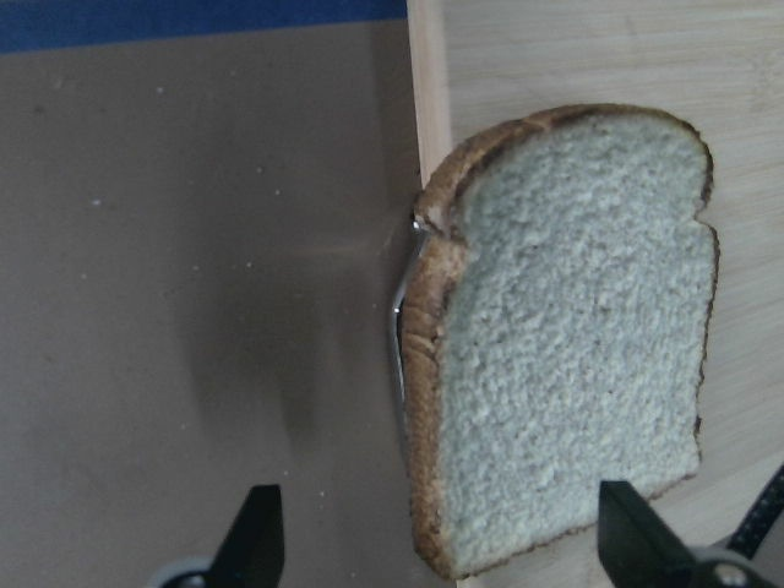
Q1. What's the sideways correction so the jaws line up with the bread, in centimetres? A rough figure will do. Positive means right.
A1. 3

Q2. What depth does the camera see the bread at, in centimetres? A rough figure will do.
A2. 16

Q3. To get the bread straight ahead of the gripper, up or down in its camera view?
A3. up

